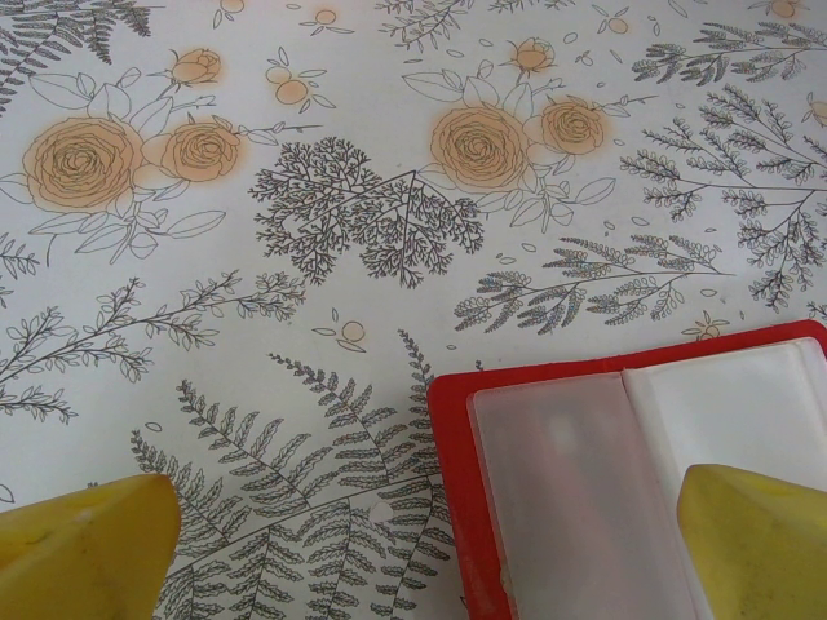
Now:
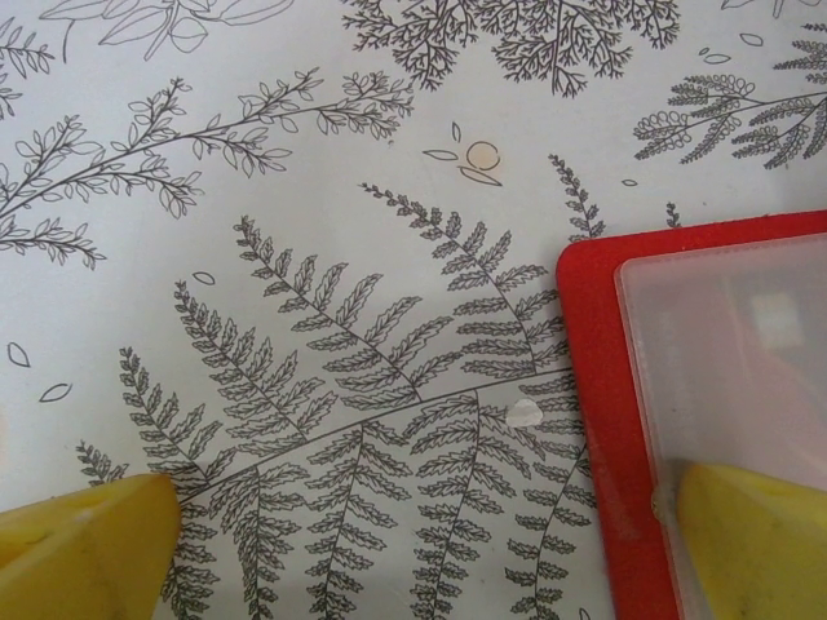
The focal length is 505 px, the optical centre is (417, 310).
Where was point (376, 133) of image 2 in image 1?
[279, 317]
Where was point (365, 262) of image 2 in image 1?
[271, 410]
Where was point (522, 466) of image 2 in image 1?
[380, 550]
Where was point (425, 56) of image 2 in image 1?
[314, 260]
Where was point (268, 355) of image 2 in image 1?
[201, 482]
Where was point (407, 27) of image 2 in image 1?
[301, 240]
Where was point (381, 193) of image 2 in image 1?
[283, 360]
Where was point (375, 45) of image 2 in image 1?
[279, 253]
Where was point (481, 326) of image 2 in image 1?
[351, 452]
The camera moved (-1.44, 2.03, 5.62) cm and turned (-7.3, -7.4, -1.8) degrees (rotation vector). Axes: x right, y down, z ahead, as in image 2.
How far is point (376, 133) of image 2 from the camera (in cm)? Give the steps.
Match in image 1: (279, 317)
Lens distortion: small
Without the rotation = (279, 317) rotated by (7.3, 7.4, 1.8) degrees = (347, 250)
Disparity in y = 250 - 133 = 117 px
Pixels from centre = 250 - 310 = -60 px
Depth = (focal length * move down - pixels from centre * move ahead) / disparity = (505 * 2.03 - (-60) * 5.62) / 117 = (1025.15 - (-337.2)) / 117 = 1362.35 / 117 = 11.6 cm
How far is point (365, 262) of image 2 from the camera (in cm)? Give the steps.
Match in image 1: (271, 410)
Lens distortion: small
Without the rotation = (271, 410) rotated by (7.3, 7.4, 1.8) degrees = (339, 339)
Disparity in y = 339 - 262 = 77 px
Pixels from centre = 339 - 310 = 29 px
Depth = (focal length * move down - pixels from centre * move ahead) / disparity = (505 * 2.03 - 29 * 5.62) / 77 = (1025.15 - 162.98) / 77 = 862.17 / 77 = 11.2 cm
